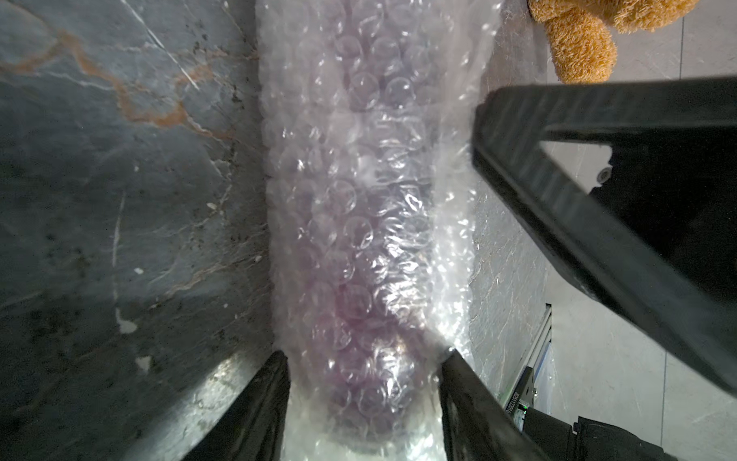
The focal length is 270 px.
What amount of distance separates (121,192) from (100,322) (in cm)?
3.4

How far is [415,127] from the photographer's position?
2.87 inches

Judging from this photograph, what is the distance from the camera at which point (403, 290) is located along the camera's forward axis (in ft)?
0.272

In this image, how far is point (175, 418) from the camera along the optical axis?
0.291 ft

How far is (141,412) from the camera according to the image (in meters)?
0.082

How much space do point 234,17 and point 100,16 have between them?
0.128 ft

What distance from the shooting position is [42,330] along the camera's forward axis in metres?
0.066

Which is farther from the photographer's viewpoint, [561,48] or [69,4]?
[561,48]

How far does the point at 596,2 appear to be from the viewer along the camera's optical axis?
1.038ft

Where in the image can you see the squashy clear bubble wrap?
(366, 151)

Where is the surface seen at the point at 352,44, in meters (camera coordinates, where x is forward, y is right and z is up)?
(0.072, -0.005, 0.048)

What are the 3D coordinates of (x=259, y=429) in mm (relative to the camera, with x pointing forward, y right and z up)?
(75, -29, -50)

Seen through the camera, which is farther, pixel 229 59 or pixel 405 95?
pixel 229 59

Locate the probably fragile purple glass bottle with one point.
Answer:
[354,309]

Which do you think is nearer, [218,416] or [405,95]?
[405,95]

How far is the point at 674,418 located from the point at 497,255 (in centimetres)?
55.5

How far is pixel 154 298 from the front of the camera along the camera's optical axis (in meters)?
0.083

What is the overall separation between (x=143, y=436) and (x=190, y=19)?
0.123 meters

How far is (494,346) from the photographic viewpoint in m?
0.324
